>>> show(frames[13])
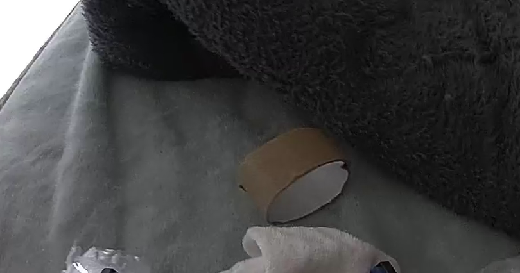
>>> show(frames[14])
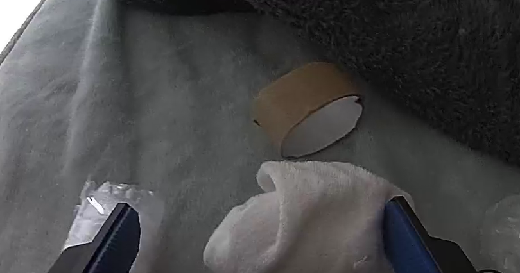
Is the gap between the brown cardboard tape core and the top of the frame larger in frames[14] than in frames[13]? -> No
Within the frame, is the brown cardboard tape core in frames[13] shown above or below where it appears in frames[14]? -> Below
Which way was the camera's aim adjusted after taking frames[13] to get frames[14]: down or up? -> Down
